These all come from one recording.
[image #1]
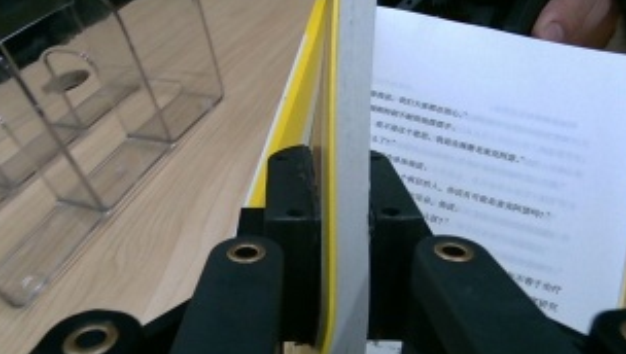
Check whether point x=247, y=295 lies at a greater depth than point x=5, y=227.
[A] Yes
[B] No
[B]

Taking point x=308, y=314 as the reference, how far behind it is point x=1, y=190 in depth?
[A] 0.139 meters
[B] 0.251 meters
[B]

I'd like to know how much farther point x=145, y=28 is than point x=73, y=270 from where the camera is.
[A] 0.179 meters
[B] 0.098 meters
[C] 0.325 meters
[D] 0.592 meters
[B]

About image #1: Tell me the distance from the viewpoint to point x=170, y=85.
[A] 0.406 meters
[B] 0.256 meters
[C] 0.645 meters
[A]

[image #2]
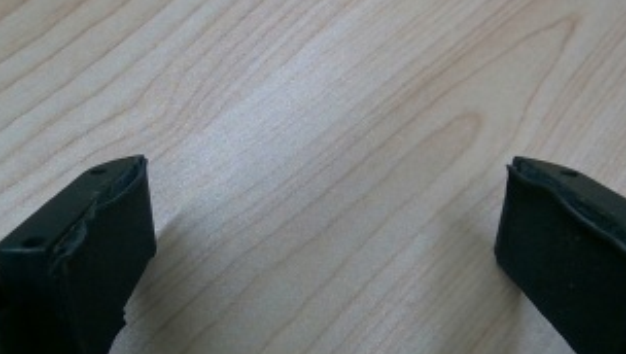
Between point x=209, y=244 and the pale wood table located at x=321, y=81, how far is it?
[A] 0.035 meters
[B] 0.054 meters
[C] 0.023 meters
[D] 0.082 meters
[B]

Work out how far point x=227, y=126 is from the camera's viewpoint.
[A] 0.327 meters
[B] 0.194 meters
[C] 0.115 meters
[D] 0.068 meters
[C]

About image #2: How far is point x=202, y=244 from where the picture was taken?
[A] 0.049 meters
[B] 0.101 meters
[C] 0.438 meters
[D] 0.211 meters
[B]

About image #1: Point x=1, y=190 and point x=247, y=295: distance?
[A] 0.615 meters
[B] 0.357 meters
[B]

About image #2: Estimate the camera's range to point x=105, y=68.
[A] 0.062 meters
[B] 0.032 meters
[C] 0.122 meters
[C]

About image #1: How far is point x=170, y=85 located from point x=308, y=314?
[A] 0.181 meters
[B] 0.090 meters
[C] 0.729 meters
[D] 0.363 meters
[D]

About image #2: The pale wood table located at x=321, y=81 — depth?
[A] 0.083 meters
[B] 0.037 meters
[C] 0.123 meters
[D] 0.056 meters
[C]

